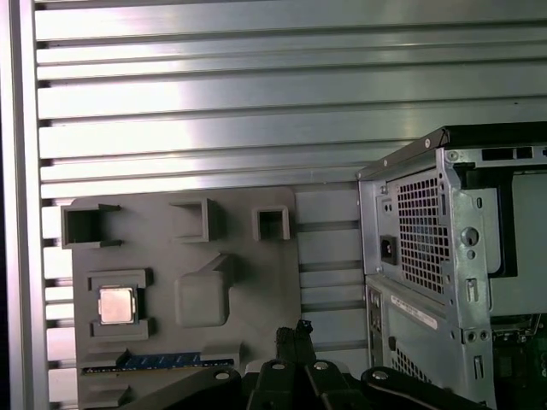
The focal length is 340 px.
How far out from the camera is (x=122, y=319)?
12.35 inches

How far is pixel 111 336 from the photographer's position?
0.315 m

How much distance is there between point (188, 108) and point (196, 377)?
29.4 cm

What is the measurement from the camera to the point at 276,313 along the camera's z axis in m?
0.331

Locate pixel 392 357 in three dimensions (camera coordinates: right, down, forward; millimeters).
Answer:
(95, 116, 264)

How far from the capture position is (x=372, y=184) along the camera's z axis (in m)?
0.331

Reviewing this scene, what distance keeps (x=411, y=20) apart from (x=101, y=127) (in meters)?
0.337

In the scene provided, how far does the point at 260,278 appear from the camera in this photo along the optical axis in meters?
0.332

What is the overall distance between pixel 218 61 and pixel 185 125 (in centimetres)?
7.5

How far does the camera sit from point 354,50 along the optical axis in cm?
34.6

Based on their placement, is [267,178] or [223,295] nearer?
[223,295]

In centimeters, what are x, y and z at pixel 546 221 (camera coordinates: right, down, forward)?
(15.0, 0.7, 18.3)

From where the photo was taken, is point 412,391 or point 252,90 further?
point 252,90

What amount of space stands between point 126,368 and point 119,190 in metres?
0.167

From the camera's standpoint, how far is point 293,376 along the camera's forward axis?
9.9 centimetres

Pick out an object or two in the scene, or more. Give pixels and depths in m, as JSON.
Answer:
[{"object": "cpu", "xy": [115, 304], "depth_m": 0.314}, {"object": "memory stick", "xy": [161, 361], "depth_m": 0.311}]

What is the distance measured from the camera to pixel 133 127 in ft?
1.116

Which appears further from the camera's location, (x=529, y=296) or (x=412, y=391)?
(x=529, y=296)
